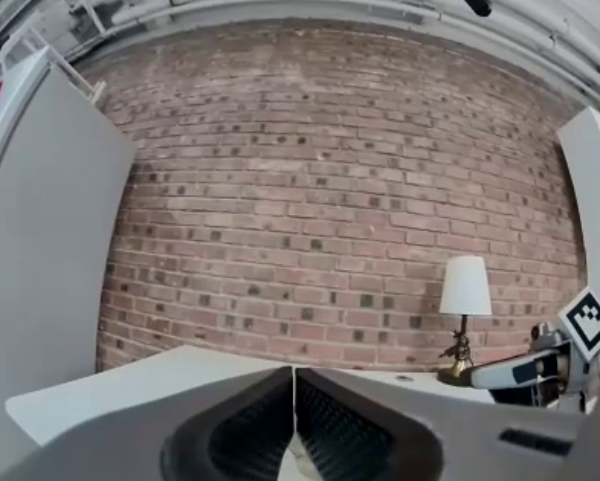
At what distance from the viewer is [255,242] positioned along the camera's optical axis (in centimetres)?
78.4

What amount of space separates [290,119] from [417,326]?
3.011 ft

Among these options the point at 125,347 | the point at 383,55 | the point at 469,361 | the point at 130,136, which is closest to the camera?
the point at 469,361

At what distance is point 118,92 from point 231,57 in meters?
0.702

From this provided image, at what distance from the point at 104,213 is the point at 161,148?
1.245ft

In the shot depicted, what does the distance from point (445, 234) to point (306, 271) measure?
0.530 metres

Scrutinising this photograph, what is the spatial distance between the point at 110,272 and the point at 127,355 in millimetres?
340

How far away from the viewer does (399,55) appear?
1.006 m

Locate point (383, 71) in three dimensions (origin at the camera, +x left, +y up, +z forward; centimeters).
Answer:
(-41.5, 83.2, 97.2)

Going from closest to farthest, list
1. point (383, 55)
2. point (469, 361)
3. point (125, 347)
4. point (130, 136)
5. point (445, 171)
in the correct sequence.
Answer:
point (469, 361) < point (125, 347) < point (445, 171) < point (130, 136) < point (383, 55)

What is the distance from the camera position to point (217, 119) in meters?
0.912

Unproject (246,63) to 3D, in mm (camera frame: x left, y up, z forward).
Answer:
(256, 899, 997)

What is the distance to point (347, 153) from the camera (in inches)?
33.78

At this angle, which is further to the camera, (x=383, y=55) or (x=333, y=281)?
(x=383, y=55)

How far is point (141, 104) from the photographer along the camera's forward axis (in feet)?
3.166

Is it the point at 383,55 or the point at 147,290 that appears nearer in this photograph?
the point at 147,290

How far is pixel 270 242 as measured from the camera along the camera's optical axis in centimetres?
78.3

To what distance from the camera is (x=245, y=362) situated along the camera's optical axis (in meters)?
0.632

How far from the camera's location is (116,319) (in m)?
0.718

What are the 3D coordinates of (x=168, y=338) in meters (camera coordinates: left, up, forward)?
(0.468, -0.346, 0.705)

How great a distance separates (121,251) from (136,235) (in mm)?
95

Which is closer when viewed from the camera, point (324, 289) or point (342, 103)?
point (324, 289)

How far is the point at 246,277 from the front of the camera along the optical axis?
756 mm
